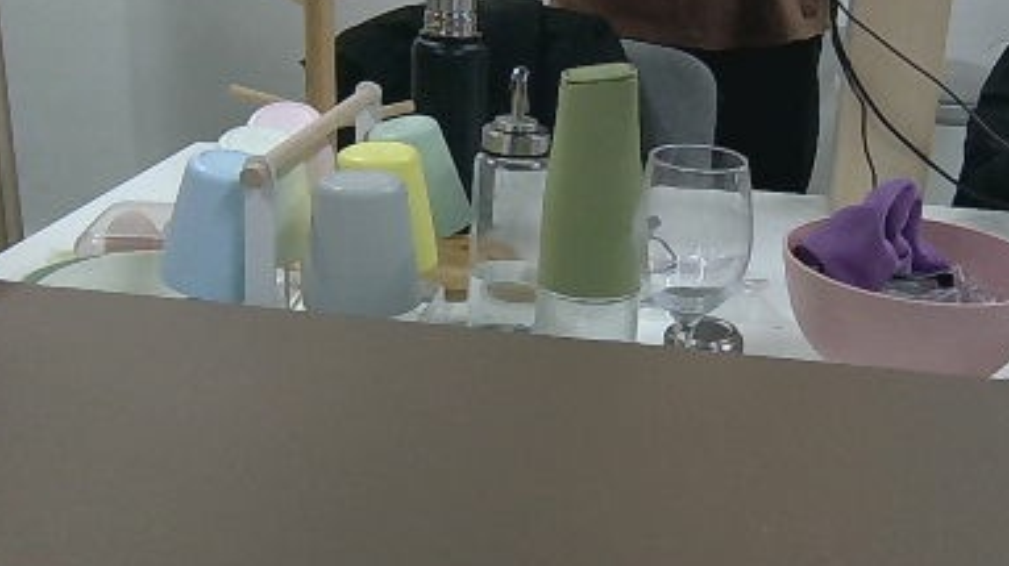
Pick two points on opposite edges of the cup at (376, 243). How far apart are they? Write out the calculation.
True size ≈ 6.3 cm
Opposite edges: (312, 243), (414, 243)
Apparent size = 414 − 312 = 102 px
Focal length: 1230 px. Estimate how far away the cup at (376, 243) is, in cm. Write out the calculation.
Distance from the camera = focal length × true size / apparent size = 1230 × 6.3 / 102 = 76.0 cm
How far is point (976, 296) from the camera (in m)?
0.927
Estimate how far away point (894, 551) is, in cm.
52.0
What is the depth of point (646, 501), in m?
0.542
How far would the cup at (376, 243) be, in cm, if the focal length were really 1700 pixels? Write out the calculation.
Distance from the camera = focal length × true size / apparent size = 1700 × 6.3 / 102 = 105.0 cm
